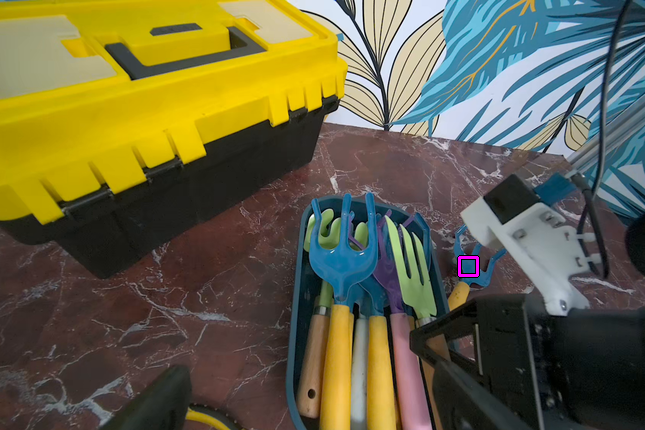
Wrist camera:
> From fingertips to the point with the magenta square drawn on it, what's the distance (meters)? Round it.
0.36 metres
